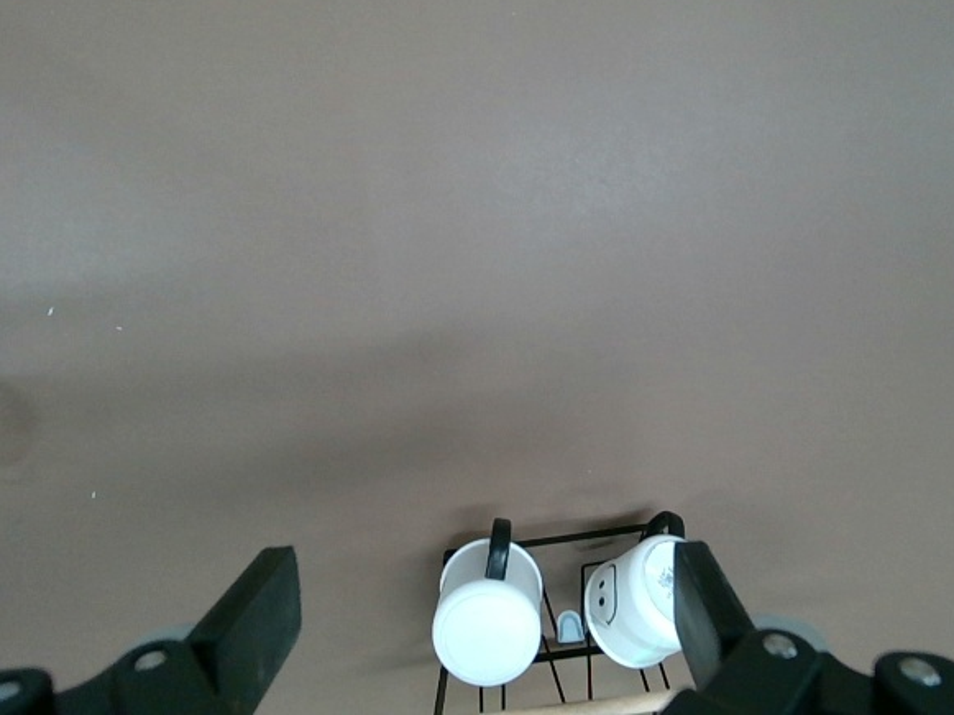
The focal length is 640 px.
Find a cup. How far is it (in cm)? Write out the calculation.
Location: (486, 617)
Opposite edges: (441, 593), (538, 611)
Size in pixels = √((538 − 441)² + (611 − 593)²) = 99 px
Physical size ≈ 8.0 cm
Depth = focal length × physical size ÷ size in pixels = 640 × 8.0 ÷ 99 = 51.7 cm
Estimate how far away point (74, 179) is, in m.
0.586
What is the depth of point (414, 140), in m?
0.592
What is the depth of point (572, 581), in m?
0.660
